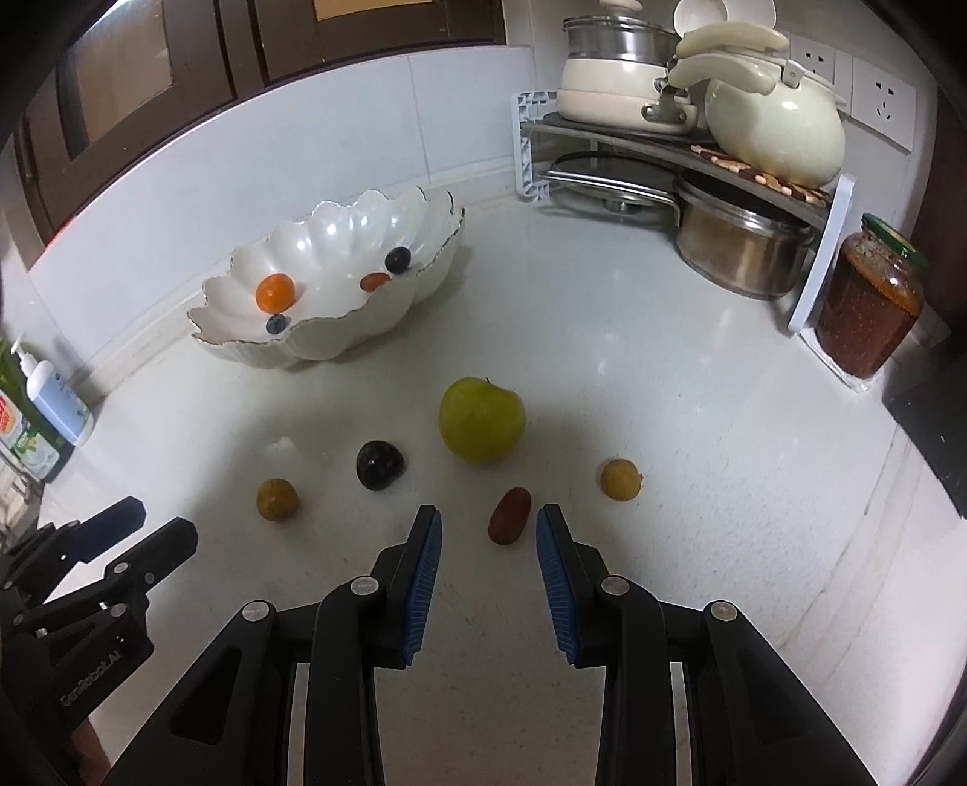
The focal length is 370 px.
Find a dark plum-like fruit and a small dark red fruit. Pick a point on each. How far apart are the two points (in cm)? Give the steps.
Dark plum-like fruit: pixel (379, 464), depth: about 20.4 cm
Small dark red fruit: pixel (509, 516), depth: about 18.4 cm
Offset in the image plane: about 7.6 cm
Depth offset = 20.4 - 18.4 = 2.0 cm
Distance = sqrt(offset in the image plane^2 + depth offset^2) = sqrt(7.6^2 + 2.0^2) = 7.9 cm
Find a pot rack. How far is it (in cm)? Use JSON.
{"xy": [683, 152], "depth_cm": 25.6}
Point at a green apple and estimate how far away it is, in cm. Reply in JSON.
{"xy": [481, 419], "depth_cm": 19.2}
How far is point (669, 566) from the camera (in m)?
0.171
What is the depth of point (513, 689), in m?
0.142
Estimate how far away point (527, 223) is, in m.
0.429
